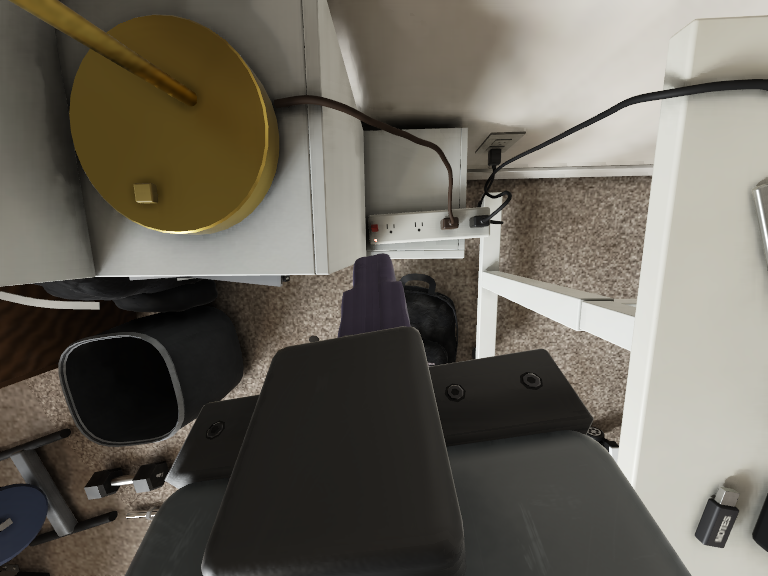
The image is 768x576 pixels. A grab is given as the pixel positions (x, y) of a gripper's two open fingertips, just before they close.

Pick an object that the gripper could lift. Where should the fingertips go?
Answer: [[308, 86], [311, 124]]

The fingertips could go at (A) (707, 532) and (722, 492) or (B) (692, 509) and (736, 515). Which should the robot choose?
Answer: B

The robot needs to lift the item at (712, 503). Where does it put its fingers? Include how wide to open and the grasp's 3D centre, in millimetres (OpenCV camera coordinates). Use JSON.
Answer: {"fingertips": [[695, 547], [734, 477]], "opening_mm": 73, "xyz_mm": [286, 194, 238]}

